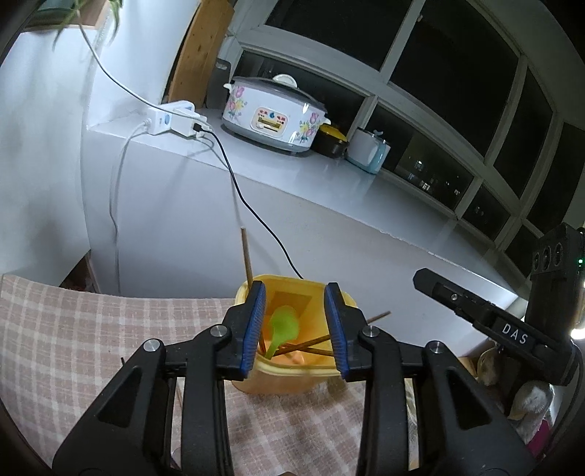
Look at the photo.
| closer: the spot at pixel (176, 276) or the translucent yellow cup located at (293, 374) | the translucent yellow cup located at (293, 374) |
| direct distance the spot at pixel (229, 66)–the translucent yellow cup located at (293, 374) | 111.7 centimeters |
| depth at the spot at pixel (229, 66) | 79.4 centimeters |
